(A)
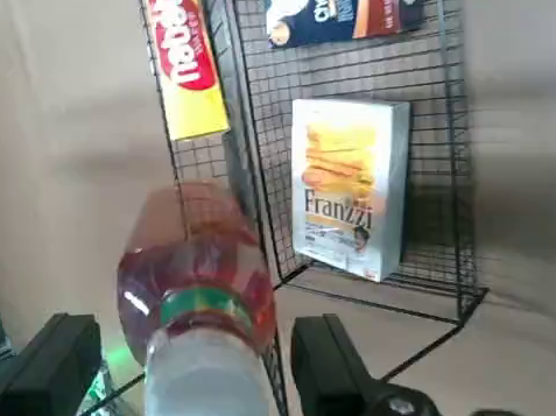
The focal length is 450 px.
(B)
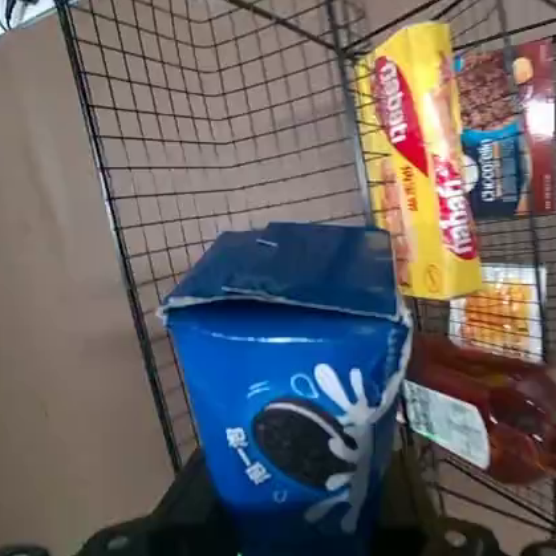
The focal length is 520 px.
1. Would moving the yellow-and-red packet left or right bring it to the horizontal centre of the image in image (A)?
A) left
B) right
B
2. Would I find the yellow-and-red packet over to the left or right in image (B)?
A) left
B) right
B
